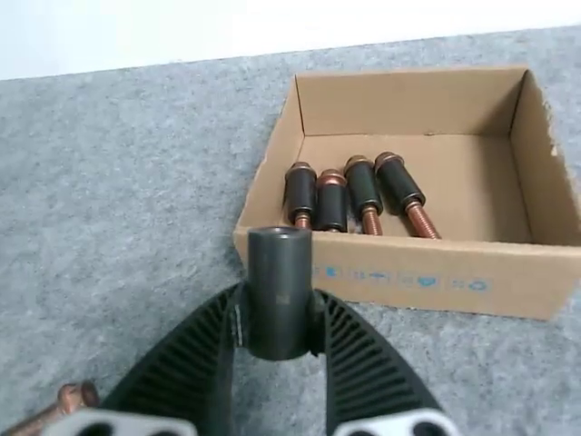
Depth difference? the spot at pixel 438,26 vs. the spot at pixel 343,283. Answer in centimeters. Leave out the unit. 19.5
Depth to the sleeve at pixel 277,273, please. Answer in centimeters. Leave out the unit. 11.6
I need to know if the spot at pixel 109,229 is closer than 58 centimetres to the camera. Yep
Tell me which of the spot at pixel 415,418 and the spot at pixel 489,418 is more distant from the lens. spot at pixel 489,418
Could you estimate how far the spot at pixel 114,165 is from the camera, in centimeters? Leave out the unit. 32.8
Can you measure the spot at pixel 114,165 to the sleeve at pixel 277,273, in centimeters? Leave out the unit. 26.2
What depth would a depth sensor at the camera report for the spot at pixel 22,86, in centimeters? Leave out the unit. 45.6
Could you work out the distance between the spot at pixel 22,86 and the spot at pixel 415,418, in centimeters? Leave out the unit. 53.8
